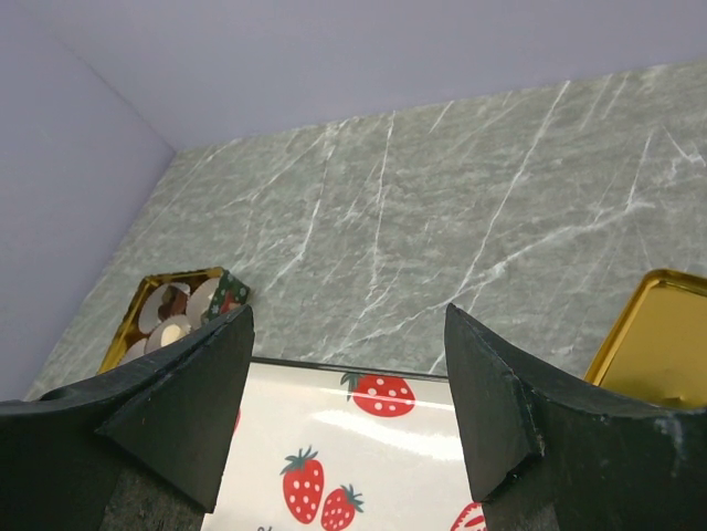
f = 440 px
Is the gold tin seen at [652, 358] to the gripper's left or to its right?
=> Right.
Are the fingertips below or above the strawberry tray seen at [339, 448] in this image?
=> Above.
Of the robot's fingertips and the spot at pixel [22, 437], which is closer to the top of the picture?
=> The robot's fingertips.
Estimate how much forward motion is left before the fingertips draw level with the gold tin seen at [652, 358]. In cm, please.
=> 7.6 cm.
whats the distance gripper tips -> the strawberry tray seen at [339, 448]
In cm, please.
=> 30.5 cm.
